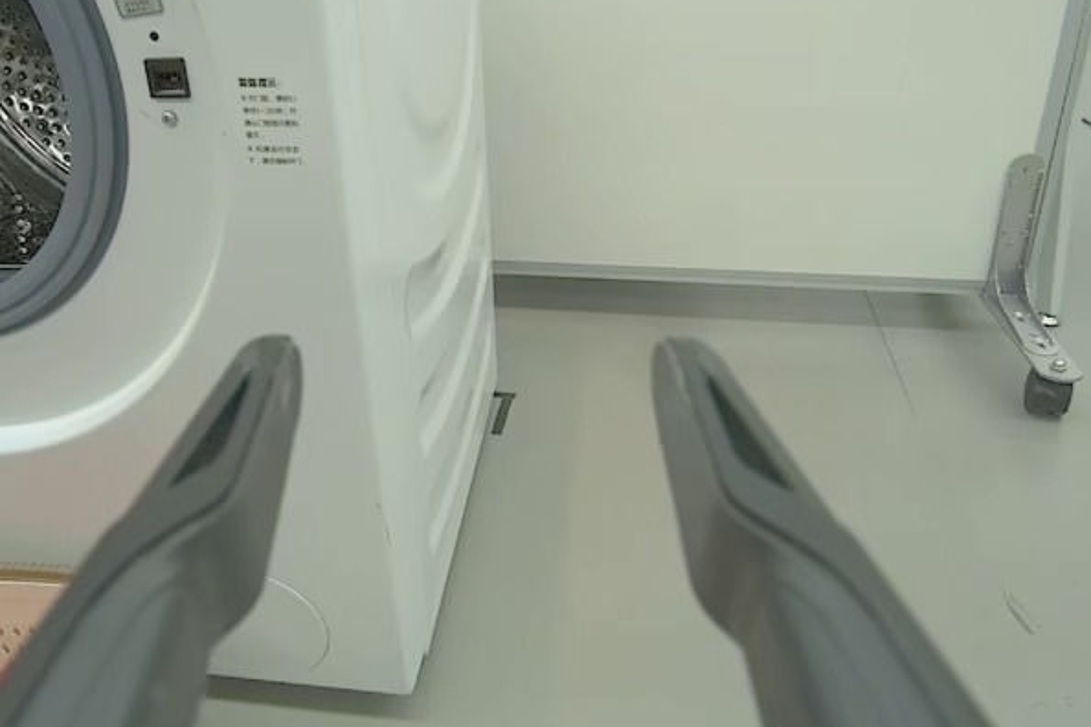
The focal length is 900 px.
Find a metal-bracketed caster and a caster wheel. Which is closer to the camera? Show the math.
Metal-bracketed caster: pixel (1007, 298), depth ≈ 103.7 cm
Caster wheel: pixel (1040, 395), depth ≈ 92.4 cm
Comparison: 92.4 < 103.7
Answer: caster wheel
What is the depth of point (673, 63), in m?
1.01
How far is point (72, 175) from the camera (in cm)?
50.7
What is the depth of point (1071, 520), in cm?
79.3
